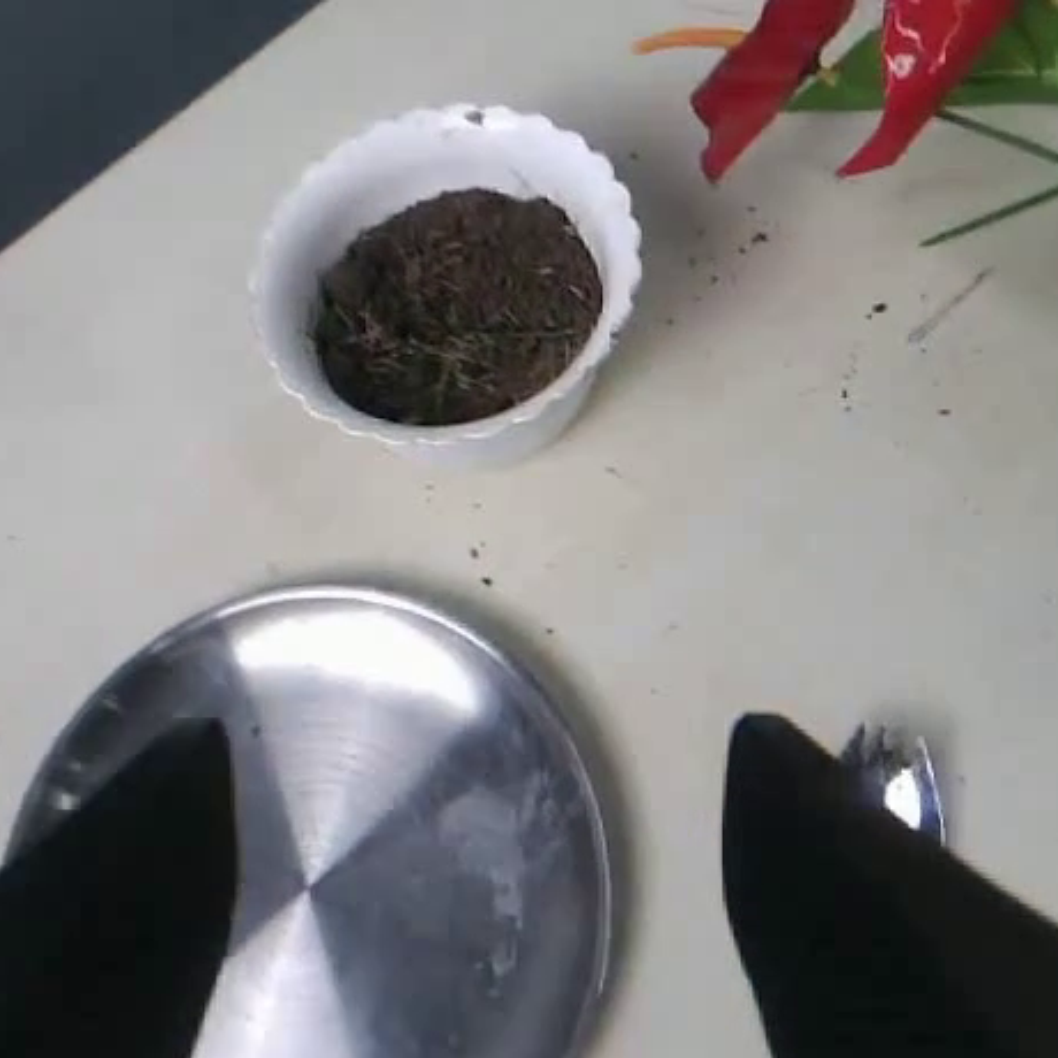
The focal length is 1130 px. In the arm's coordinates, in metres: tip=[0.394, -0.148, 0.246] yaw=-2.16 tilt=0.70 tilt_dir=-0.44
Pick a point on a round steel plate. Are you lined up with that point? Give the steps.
Round steel plate: at (417, 955)
Going straight down, the gripper lands at: (567, 865)
Offset right in the image ≈ -0.049 m
Offset up in the image ≈ -0.026 m
Image right, in the arm's axes = (cos(yaw), sin(yaw)) = (cos(-2.16), sin(-2.16)) = (-0.556, -0.831)
Image up, in the arm's axes = (-sin(yaw), cos(yaw)) = (0.831, -0.556)
Move = offset right · image right + offset up · image up = -0.049 · (-0.556, -0.831) + (-0.026) · (0.831, -0.556) = (0.006, 0.055) m
Goal = tip + move = (0.394, -0.148) + (0.006, 0.055) = (0.400, -0.093) m
Length of the move = √(0.006² + 0.055²) = 0.055 m
Lined up (within 0.02 m)? 0.055 ≥ 0.02, so no
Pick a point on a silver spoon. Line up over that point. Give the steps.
Silver spoon: at (888, 760)
Going straight down, the gripper lands at: (567, 865)
Offset right in the image ≈ 0.100 m
Offset up in the image ≈ 0.031 m
Image right, in the arm's axes = (cos(yaw), sin(yaw)) = (cos(-2.16), sin(-2.16)) = (-0.556, -0.831)
Image up, in the arm's axes = (-sin(yaw), cos(yaw)) = (0.831, -0.556)
Move = offset right · image right + offset up · image up = 0.100 · (-0.556, -0.831) + 0.031 · (0.831, -0.556) = (-0.030, -0.100) m
Goal = tip + move = (0.394, -0.148) + (-0.030, -0.100) = (0.364, -0.248) m
Length of the move = √((-0.030)² + (-0.100)²) = 0.104 m
Lined up to begin with (within 0.02 m)? 0.104 ≥ 0.02, so no
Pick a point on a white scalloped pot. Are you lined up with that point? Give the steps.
White scalloped pot: at (424, 155)
Going straight down, the gripper lands at: (567, 865)
Offset right in the image ≈ -0.040 m
Offset up in the image ≈ 0.229 m
Image right, in the arm's axes = (cos(yaw), sin(yaw)) = (cos(-2.16), sin(-2.16)) = (-0.556, -0.831)
Image up, in the arm's axes = (-sin(yaw), cos(yaw)) = (0.831, -0.556)
Move = offset right · image right + offset up · image up = -0.040 · (-0.556, -0.831) + 0.229 · (0.831, -0.556) = (0.213, -0.094) m
Goal = tip + move = (0.394, -0.148) + (0.213, -0.094) = (0.607, -0.242) m
Length of the move = √(0.213² + (-0.094)²) = 0.233 m
Lined up (within 0.02 m)? 0.233 ≥ 0.02, so no
